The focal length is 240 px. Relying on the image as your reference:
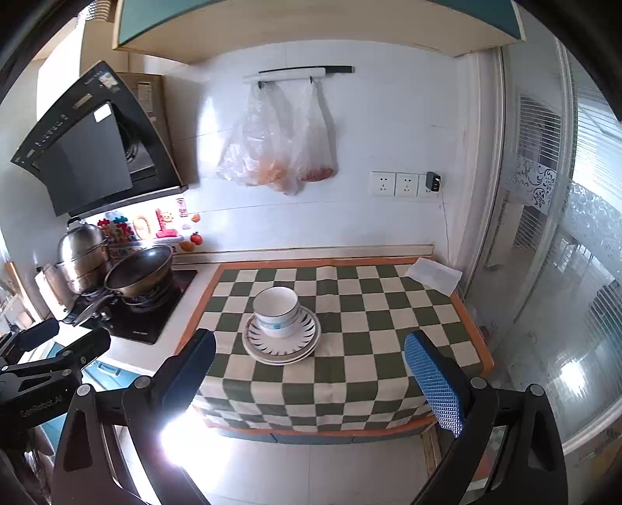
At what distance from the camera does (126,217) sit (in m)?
0.878

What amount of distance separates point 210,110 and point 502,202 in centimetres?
101.0

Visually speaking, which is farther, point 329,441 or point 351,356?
point 329,441

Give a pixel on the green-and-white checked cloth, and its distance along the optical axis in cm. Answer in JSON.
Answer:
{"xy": [373, 311], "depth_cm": 70.5}

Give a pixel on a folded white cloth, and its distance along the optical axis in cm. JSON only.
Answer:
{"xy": [434, 274], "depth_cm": 81.1}

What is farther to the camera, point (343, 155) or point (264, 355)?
point (343, 155)

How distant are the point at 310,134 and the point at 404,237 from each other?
54.6 cm

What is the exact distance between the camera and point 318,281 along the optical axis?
0.845 m

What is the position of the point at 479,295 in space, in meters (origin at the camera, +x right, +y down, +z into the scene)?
(0.640, 0.124, 0.741)

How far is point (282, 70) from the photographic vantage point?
55.6cm

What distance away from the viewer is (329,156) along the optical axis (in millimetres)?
722

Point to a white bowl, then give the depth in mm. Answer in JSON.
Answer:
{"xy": [277, 311], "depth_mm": 578}

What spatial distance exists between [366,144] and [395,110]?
0.163 m

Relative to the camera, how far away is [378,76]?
0.580m

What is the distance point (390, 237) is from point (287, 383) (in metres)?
0.674

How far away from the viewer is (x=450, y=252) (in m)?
0.838

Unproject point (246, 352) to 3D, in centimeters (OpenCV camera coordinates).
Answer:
(-17.0, 24.1, 60.1)

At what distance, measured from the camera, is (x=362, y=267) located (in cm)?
90.1

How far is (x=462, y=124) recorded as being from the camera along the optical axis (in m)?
0.615
